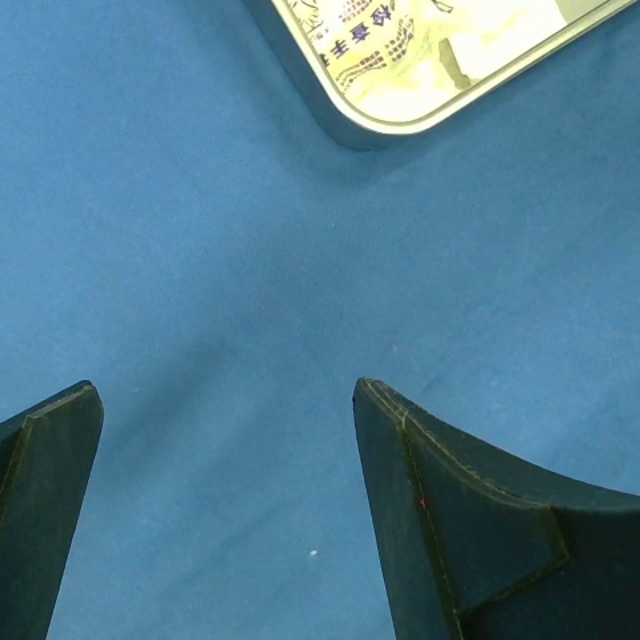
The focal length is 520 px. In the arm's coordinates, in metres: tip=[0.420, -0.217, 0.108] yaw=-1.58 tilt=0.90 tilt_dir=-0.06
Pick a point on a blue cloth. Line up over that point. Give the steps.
Blue cloth: at (76, 190)
Going straight down, the gripper lands at: (223, 374)
Gap right in the picture ~ -0.063 m
Gap up in the picture ~ 0.081 m
Picture right, in the arm's axes = (cos(yaw), sin(yaw)) = (cos(-1.58), sin(-1.58)) = (-0.009, -1.000)
Picture up, in the arm's axes = (-sin(yaw), cos(yaw)) = (1.000, -0.009)
Move = gap right * picture right + gap up * picture up = -0.063 * (-0.009, -1.000) + 0.081 * (1.000, -0.009) = (0.082, 0.062) m
Target = tip + move = (0.420, -0.217) + (0.082, 0.062) = (0.502, -0.155) m
Length of the move = sqrt(0.082**2 + 0.062**2) = 0.103 m
Lined up already (within 0.02 m)? 0.103 >= 0.02, so no
